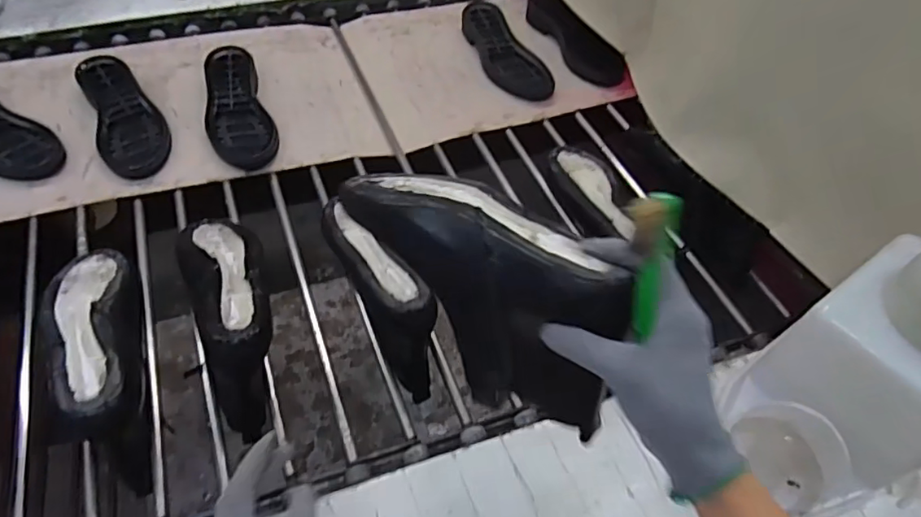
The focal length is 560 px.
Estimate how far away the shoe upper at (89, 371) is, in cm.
55.2
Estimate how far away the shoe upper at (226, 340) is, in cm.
60.3
